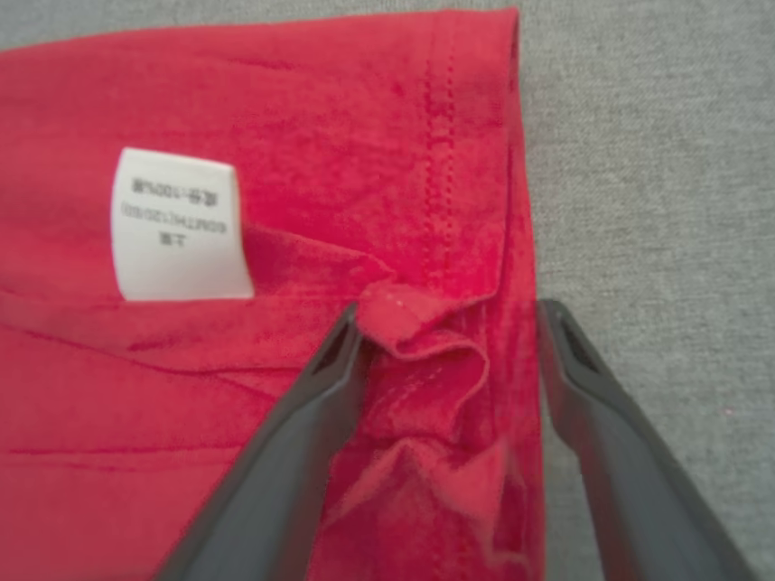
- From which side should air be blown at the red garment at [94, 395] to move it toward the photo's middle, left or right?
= left
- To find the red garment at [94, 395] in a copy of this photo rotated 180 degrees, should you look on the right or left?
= right
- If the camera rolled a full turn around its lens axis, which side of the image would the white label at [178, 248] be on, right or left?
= left
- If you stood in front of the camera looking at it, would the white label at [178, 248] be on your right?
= yes
